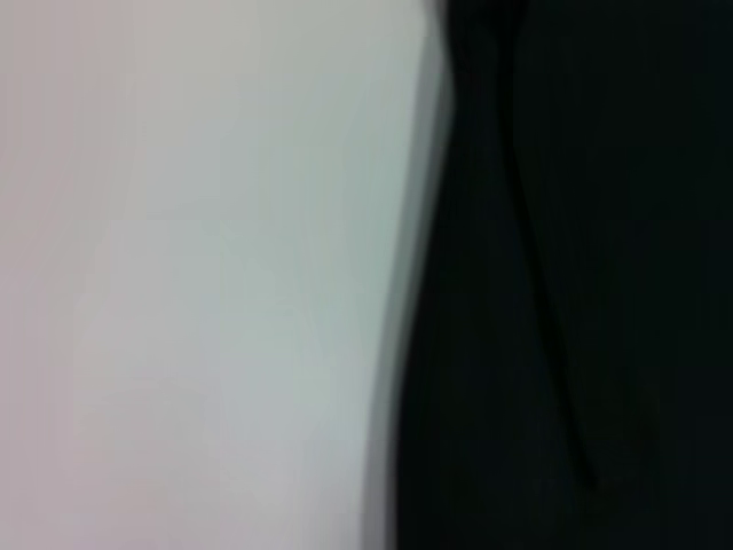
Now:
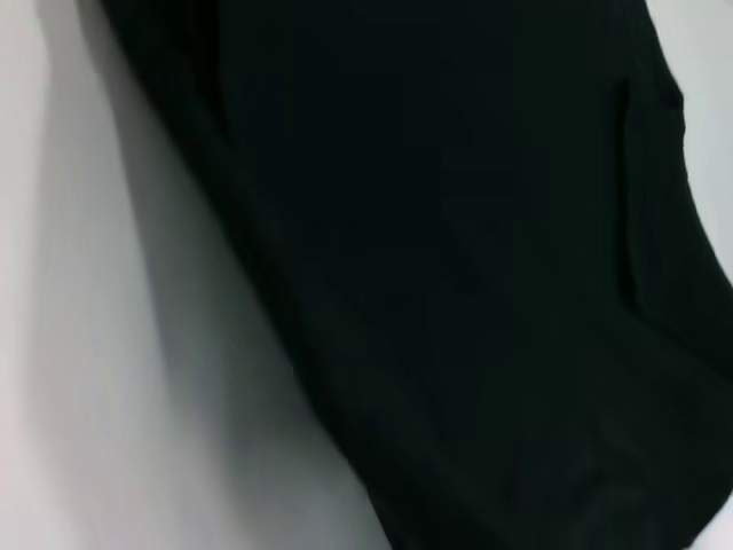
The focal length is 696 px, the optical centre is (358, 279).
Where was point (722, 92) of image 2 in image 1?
out of view
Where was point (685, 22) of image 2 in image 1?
out of view
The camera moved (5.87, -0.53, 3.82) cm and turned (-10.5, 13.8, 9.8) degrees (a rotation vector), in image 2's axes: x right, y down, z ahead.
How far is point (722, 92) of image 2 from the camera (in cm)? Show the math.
In image 1: out of view, so can't triangulate
Estimated depth: about 68.7 cm
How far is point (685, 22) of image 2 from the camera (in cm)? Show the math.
In image 1: out of view, so can't triangulate
Estimated depth: about 64.0 cm
